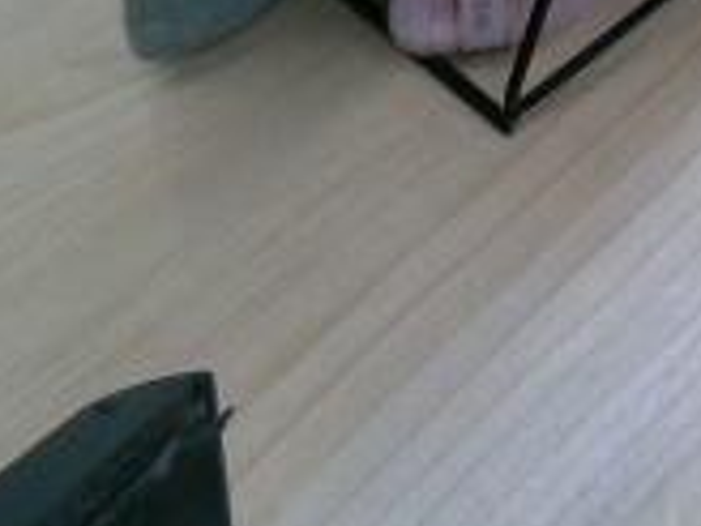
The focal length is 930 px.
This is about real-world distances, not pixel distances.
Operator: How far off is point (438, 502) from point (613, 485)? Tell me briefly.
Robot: I get 3.5 cm.
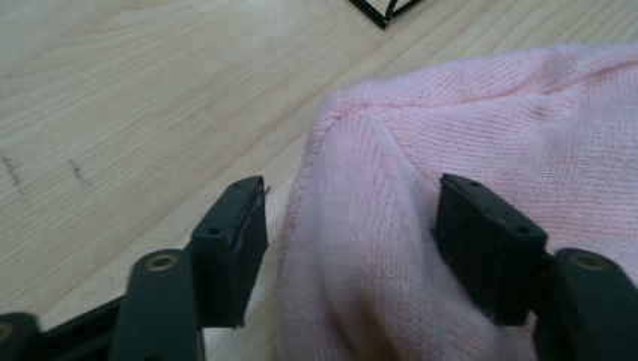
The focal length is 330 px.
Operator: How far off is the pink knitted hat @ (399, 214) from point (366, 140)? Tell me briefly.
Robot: I get 3.2 cm.
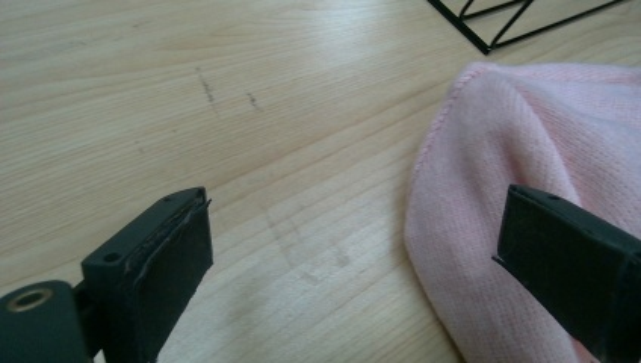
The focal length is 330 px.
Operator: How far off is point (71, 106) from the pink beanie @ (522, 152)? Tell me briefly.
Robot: I get 21.4 cm.
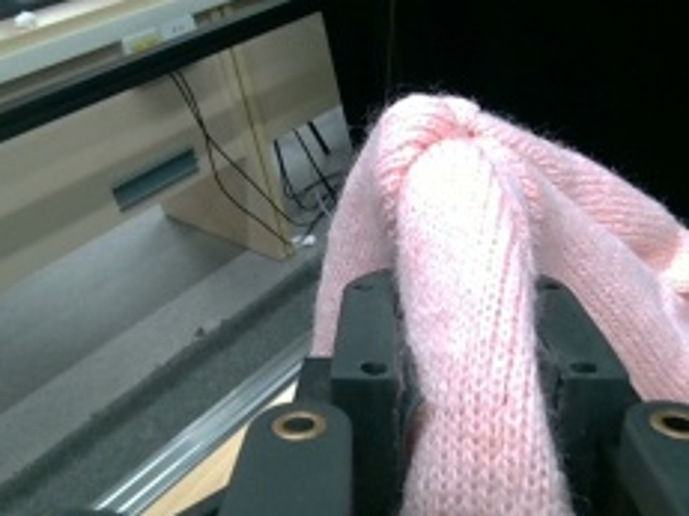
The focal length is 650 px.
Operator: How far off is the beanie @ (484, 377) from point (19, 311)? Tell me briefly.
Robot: I get 189.4 cm.
